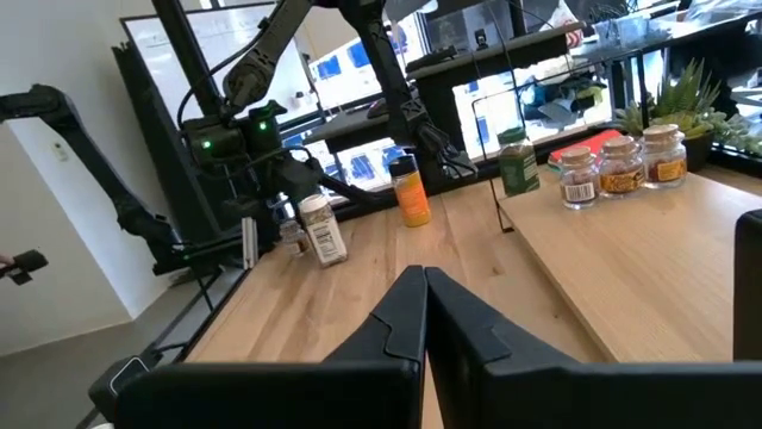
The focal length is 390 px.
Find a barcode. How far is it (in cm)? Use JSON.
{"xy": [324, 238], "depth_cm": 58.8}
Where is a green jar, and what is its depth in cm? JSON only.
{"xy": [517, 161], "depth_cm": 58.5}
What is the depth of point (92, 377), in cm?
206.3
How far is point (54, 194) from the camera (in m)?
2.264
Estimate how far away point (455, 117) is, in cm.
106.0
